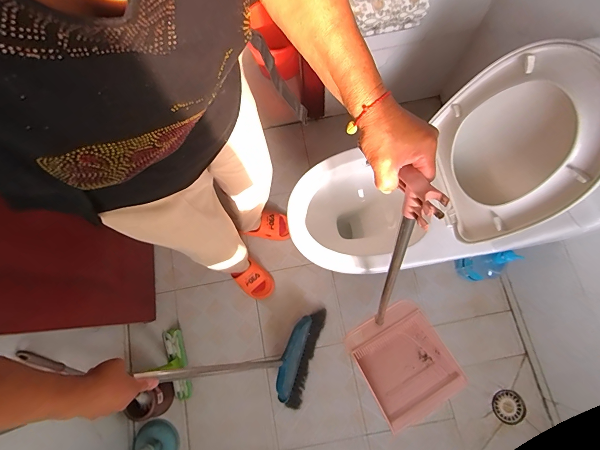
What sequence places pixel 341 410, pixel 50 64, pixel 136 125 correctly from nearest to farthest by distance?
pixel 50 64 < pixel 136 125 < pixel 341 410

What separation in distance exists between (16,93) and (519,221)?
0.79 m

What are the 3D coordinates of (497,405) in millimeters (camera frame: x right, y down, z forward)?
(704, 642, 1141)

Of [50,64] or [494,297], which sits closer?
[50,64]

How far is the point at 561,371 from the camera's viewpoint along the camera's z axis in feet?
3.35

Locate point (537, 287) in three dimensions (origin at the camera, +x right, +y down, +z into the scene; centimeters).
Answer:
(77.5, 20.4, 104.7)

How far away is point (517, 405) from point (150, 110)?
145.5 cm

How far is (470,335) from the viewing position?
4.131 ft

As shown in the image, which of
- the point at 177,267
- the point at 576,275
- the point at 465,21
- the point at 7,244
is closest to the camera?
the point at 7,244

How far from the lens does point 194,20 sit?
0.21 metres

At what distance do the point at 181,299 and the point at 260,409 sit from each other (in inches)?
20.02

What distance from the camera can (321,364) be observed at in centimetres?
119.3

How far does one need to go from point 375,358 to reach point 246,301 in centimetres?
55.8

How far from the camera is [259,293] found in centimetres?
122.2

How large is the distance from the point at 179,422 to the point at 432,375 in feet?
3.02

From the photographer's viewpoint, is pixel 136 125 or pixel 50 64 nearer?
pixel 50 64

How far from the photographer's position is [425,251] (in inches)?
35.33

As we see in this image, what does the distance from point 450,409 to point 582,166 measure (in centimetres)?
99.7

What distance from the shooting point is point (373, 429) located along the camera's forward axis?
113.7 cm

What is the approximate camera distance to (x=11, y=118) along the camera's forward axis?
178mm

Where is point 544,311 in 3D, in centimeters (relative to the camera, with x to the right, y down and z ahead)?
(79.0, 27.8, 103.3)

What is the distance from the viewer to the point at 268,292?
1.22m

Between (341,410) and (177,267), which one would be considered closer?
(341,410)
